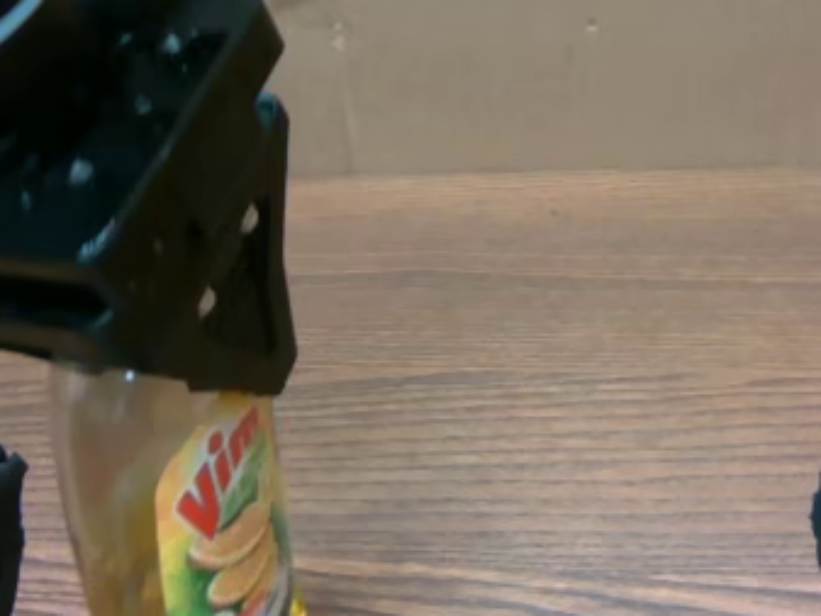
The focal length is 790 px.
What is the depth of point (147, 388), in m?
0.177
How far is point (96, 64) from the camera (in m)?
0.138
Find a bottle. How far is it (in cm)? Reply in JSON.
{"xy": [166, 446], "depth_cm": 18.4}
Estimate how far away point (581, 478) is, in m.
0.339
